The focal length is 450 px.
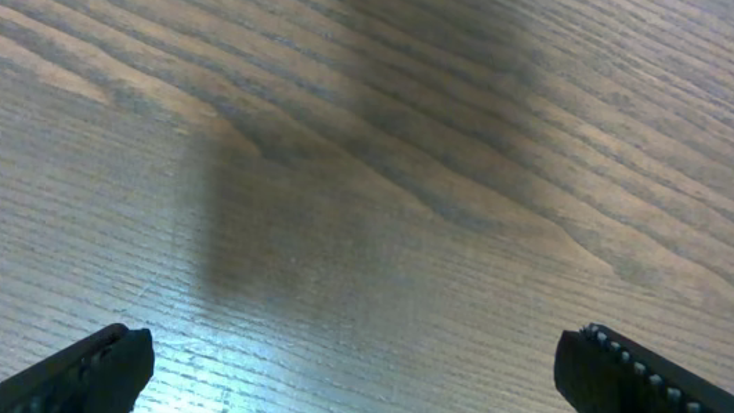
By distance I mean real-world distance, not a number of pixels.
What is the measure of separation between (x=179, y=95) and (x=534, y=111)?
151 mm

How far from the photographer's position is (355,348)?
0.182 m

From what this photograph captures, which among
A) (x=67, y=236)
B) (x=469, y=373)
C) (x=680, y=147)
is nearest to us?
(x=67, y=236)

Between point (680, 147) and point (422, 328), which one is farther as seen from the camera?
point (680, 147)

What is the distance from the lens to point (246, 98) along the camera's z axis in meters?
0.179

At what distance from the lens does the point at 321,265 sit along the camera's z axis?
0.593ft

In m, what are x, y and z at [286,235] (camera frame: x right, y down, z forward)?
(-0.032, 0.011, 0.179)

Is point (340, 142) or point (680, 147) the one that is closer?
point (340, 142)

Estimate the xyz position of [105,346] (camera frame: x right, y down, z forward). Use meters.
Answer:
(-0.048, 0.026, 0.082)

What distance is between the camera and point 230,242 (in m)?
0.175

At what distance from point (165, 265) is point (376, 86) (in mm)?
111

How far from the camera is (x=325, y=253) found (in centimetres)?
18.1

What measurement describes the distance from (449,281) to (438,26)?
110mm

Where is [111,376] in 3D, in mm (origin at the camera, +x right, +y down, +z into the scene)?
(-48, 32, 84)

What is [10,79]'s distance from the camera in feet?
0.540

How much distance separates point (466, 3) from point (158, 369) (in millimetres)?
197

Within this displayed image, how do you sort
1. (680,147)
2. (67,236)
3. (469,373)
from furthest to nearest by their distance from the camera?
(680,147)
(469,373)
(67,236)

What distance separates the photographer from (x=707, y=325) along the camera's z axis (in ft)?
0.683

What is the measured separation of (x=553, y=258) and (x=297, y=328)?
113 mm

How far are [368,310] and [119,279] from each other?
0.096 metres

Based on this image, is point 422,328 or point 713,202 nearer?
point 422,328

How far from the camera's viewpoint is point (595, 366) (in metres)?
0.090

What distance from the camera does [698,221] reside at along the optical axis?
21.0 cm
